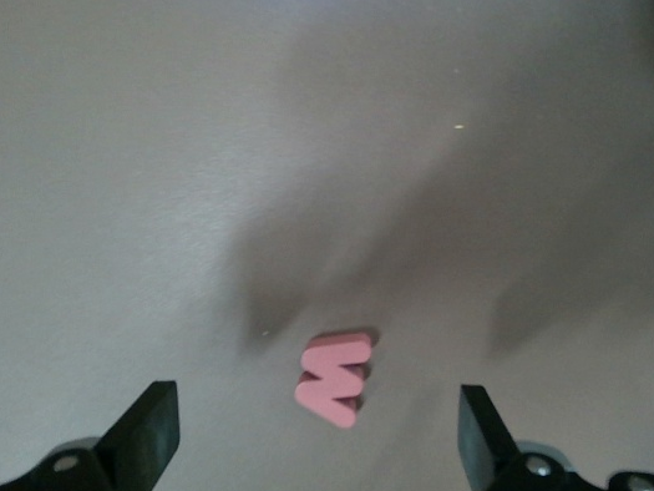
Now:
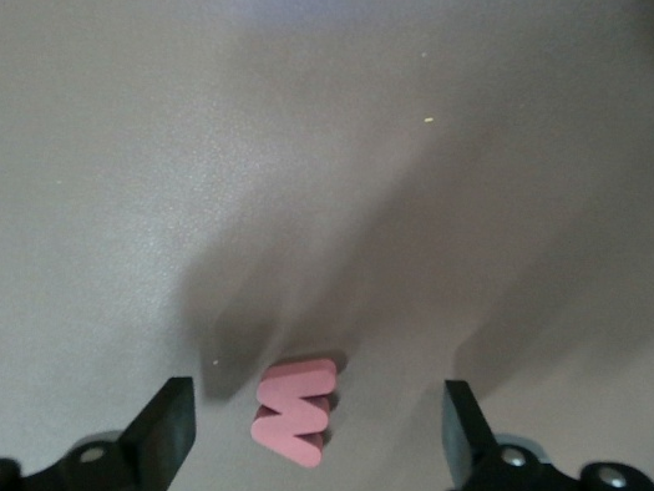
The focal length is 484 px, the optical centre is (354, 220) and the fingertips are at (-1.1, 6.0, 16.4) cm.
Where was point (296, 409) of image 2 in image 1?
[335, 375]
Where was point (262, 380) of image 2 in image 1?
[306, 349]
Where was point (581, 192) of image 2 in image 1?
[590, 191]
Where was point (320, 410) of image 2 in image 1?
[356, 377]
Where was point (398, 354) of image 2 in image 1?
[425, 331]
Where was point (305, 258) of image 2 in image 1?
[346, 244]
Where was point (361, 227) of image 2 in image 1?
[397, 218]
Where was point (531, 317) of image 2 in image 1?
[544, 301]
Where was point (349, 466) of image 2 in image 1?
[379, 429]
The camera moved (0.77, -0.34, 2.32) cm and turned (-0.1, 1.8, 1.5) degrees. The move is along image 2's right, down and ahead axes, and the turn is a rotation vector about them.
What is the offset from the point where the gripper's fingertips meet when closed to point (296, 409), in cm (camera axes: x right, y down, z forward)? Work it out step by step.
In image 1: (335, 375)
Lens distortion: small
Without the rotation = (335, 375) rotated by (0.1, -1.8, -1.5) degrees = (324, 375)
Shift in y = 375 - 409 = -34 px
Pixels from centre = 375 - 220 = 155 px
Depth = (focal length × move down - pixels from centre × move ahead) / shift = (484 × (-0.34) - 155 × 2.32) / (-34) = (-164.56 - 359.6) / (-34) = -524.16 / (-34) = 15.4 cm
Right of the camera = (x - centre x) × depth / focal length = (296 - 354) × 15.4 / 484 = -1.8 cm
Down from the camera = (y - centre y) × depth / focal length = (409 - 220) × 15.4 / 484 = 6.0 cm
Offset = (right, down, depth) - fingertips = (-1.8, 6.0, 15.4) - (-1.1, 6.0, 16.4) = (-0.7, 0.0, -1.0) cm
Between the fingers? yes
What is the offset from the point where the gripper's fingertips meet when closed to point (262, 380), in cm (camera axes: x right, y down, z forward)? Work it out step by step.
In image 1: (306, 349)
Lens distortion: small
Without the rotation = (306, 349) rotated by (0.1, -1.8, -1.5) degrees = (294, 350)
Shift in x = 294 - 262 = 32 px
Pixels from centre = 294 - 354 = -60 px
Depth = (focal length × move right - pixels from centre × move ahead) / shift = (484 × 0.77 - (-60) × 2.32) / 32 = (372.68 - (-139.2)) / 32 = 511.88 / 32 = 16.0 cm
Right of the camera = (x - centre x) × depth / focal length = (262 - 354) × 16.0 / 484 = -3.0 cm
Down from the camera = (y - centre y) × depth / focal length = (380 - 220) × 16.0 / 484 = 5.3 cm
Offset = (right, down, depth) - fingertips = (-3.0, 5.3, 16.0) - (-1.1, 6.0, 16.4) = (-1.9, -0.7, -0.4) cm
Between the fingers? yes
